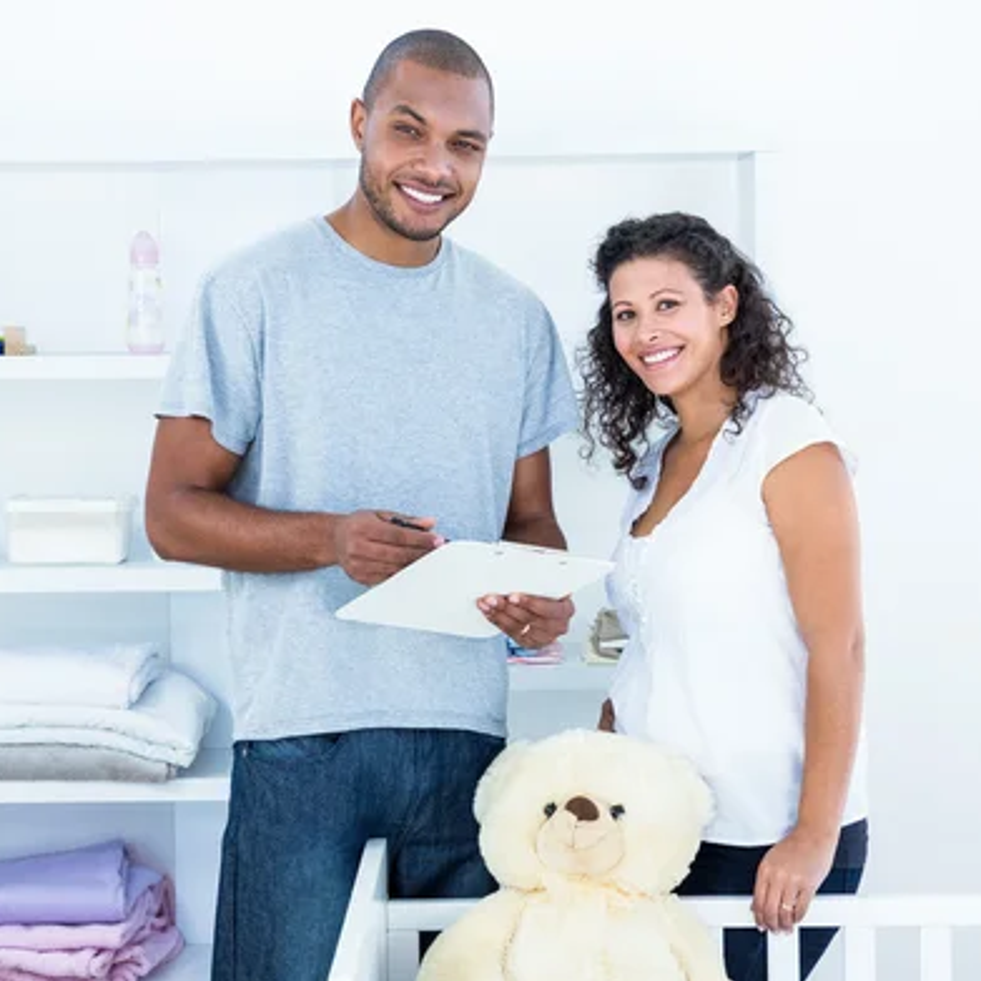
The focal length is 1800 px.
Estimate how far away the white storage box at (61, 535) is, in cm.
249.6
